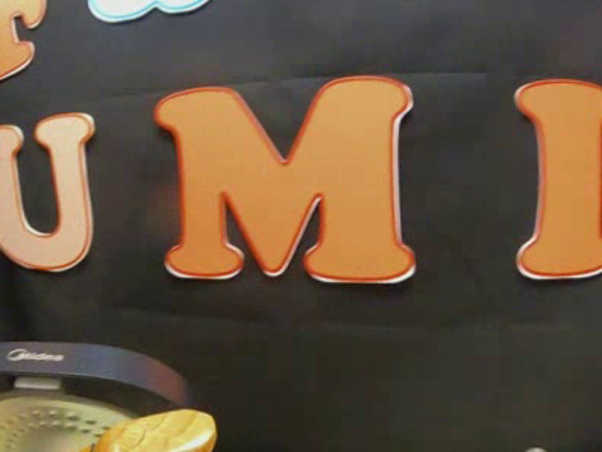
Now find how far the surface at x=299, y=156 is from the surface at x=414, y=109. Roughly is fine.
=> 0.18 meters
Now find how far the surface at x=2, y=176 is from the surface at x=308, y=169. Roughly is fine.
=> 0.57 meters
Now find how far the surface at x=23, y=205 is from the surface at x=351, y=29. Roughly is fine.
=> 0.66 meters
is the surface at x=351, y=29 more distant from the lens than the surface at x=2, y=176
=> no
